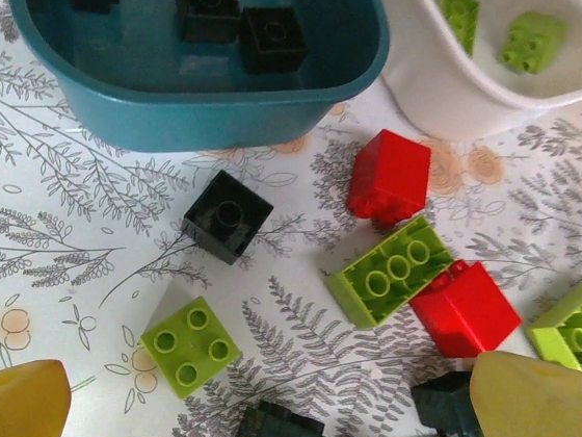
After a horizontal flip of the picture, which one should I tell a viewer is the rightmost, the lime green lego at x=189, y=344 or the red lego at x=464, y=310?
The lime green lego.

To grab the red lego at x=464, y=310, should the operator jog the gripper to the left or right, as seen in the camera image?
Right.

